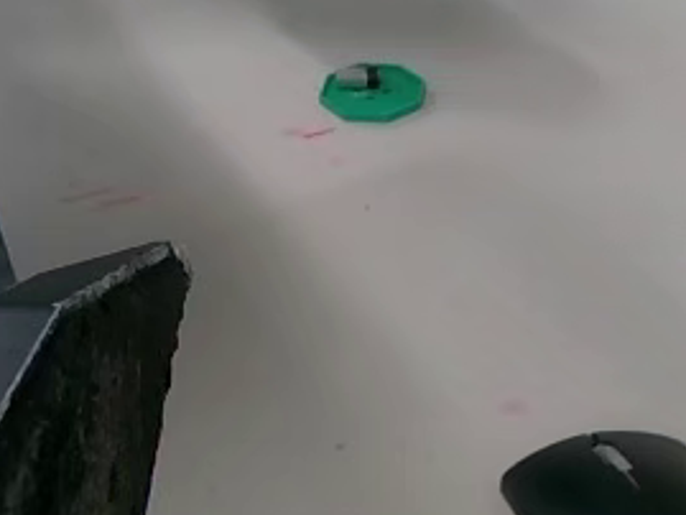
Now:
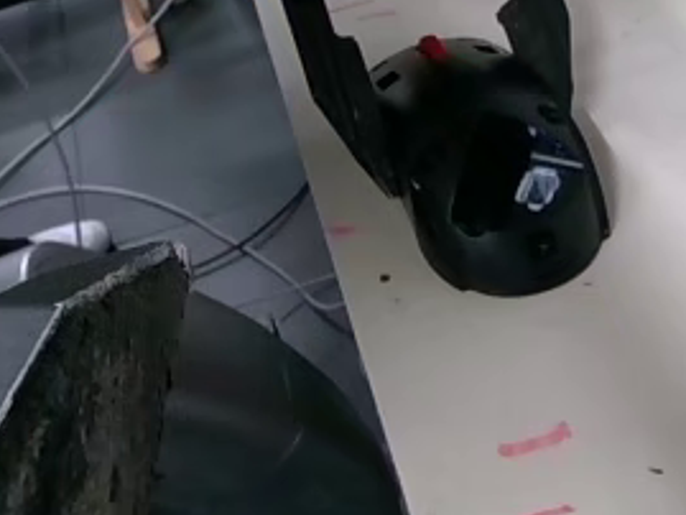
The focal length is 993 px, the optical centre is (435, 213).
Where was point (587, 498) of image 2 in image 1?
out of view
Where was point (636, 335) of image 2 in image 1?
[388, 490]
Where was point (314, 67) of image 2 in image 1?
moved
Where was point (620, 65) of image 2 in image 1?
[360, 234]
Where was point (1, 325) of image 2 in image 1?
on the gripper
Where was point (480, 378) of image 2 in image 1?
out of view
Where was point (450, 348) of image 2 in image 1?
out of view
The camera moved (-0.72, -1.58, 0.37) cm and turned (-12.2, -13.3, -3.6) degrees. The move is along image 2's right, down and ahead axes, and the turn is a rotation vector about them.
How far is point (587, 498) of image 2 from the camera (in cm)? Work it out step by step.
In image 1: out of view, so can't triangulate
Depth by eye ≈ 25.0 cm
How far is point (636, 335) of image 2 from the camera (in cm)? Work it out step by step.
In image 1: (388, 490)
Lens distortion: small
Corrected for the turn = (388, 490) rotated by (12.2, 13.3, 3.6) degrees = (608, 277)
Shift in y = 277 - 335 = -58 px
Pixels from centre = 277 - 213 = 64 px
Depth = (focal length · move down - pixels from centre · move ahead) / shift = (993 · (-1.58) - 64 · 0.37) / (-58) = (-1568.94 - 23.68) / (-58) = -1592.62 / (-58) = 27.5 cm
